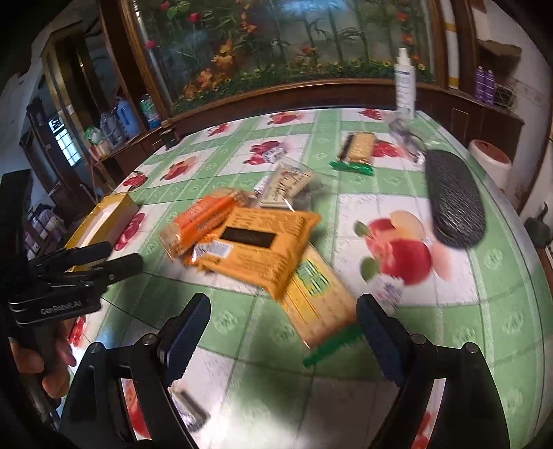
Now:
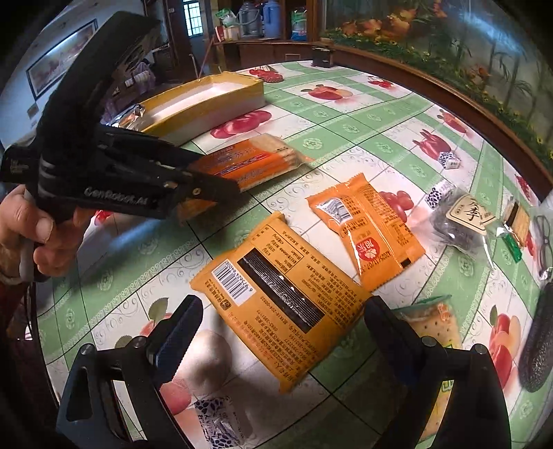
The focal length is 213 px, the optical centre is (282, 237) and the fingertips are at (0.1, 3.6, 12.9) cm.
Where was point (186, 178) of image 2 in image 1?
[99, 271]
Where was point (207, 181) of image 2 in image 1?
[114, 266]
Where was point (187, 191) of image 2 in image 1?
[105, 280]
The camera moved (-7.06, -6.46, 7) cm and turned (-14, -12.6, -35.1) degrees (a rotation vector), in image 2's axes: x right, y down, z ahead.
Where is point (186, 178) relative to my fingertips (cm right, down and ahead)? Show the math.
In image 1: (99, 271)
Lens distortion: too large to triangulate
Estimated depth ≈ 11.5 cm
Right of the camera ≈ -5.7 cm
Down from the camera ≈ -3.6 cm
From the fingertips = (right, down, depth) - fingertips = (-5.7, -3.6, 11.5) - (0.1, 3.6, 12.9) = (-5.8, -7.2, -1.4) cm
Is that point where the fingertips would close? no
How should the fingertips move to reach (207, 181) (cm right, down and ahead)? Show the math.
In image 1: (114, 266)
Lens distortion: too large to triangulate
Estimated depth ≈ 13.1 cm
Right of the camera ≈ -4.9 cm
Down from the camera ≈ -3.7 cm
From the fingertips = (right, down, depth) - fingertips = (-4.9, -3.7, 13.1) - (0.1, 3.6, 12.9) = (-5.0, -7.3, 0.2) cm
Is that point where the fingertips would close? no
